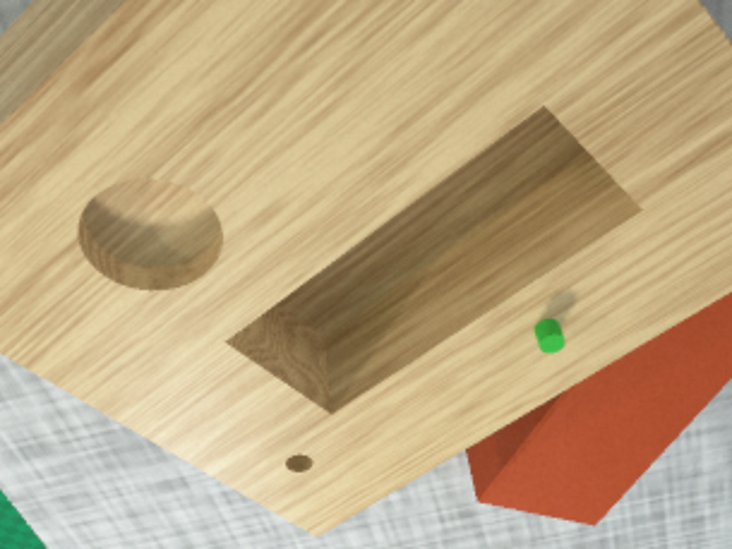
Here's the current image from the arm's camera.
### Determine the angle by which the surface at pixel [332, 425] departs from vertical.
Around 90°

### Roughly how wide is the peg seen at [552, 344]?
Around 0.8 centimetres

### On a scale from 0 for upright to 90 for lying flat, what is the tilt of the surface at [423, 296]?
Around 0°

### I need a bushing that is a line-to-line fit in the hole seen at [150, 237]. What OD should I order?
Around 3.9 centimetres

